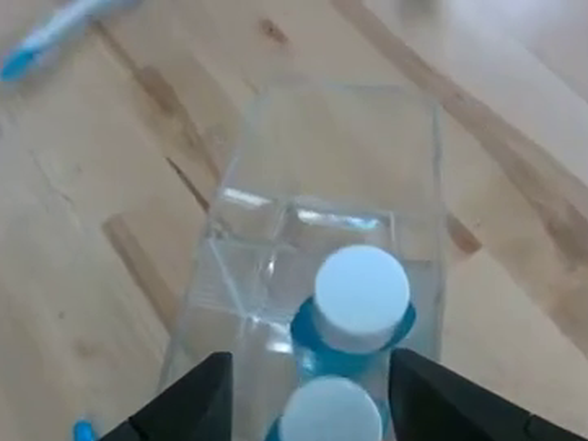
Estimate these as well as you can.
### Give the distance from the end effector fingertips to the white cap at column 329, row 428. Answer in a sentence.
Measured from the fingertips, the white cap at column 329, row 428 is 1.5 cm away.

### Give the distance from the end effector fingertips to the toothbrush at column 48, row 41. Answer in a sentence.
Measured from the fingertips, the toothbrush at column 48, row 41 is 25.4 cm away.

